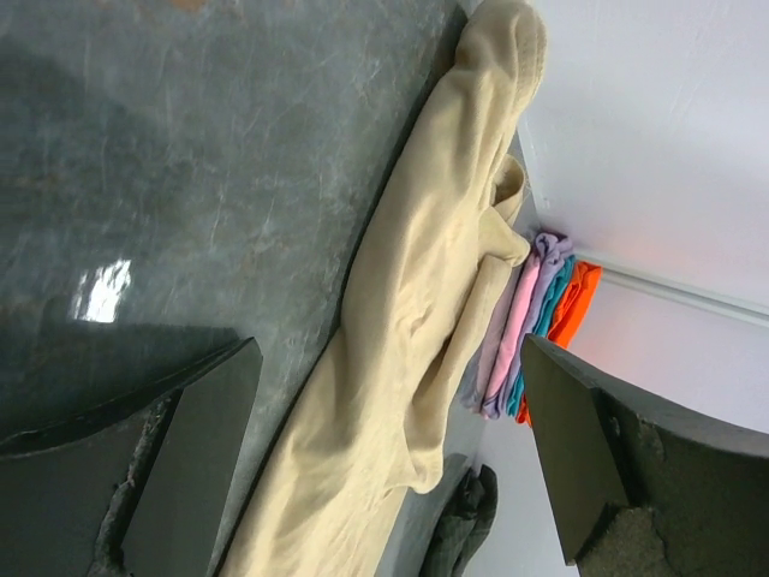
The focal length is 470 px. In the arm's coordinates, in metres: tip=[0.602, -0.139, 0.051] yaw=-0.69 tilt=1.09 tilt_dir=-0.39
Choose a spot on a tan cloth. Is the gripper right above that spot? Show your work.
Tan cloth: pixel (362, 438)
Going straight down, the gripper lands at: (289, 313)
Offset right in the picture: about 0.007 m
Offset up in the picture: about -0.063 m
Picture right, in the arm's axes = (cos(yaw), sin(yaw)) = (cos(-0.69), sin(-0.69)) = (0.771, -0.637)
Picture up, in the arm's axes = (-sin(yaw), cos(yaw)) = (0.637, 0.771)
Move = offset right * picture right + offset up * picture up = 0.007 * (0.771, -0.637) + (-0.063) * (0.637, 0.771) = (-0.035, -0.053) m
Goal = tip + move = (0.602, -0.139) + (-0.035, -0.053) = (0.567, -0.192) m
Distance to move = sqrt((-0.035)^2 + (-0.053)^2) = 0.064 m
Lined up (within 0.02 m)? 0.064 >= 0.02, so no
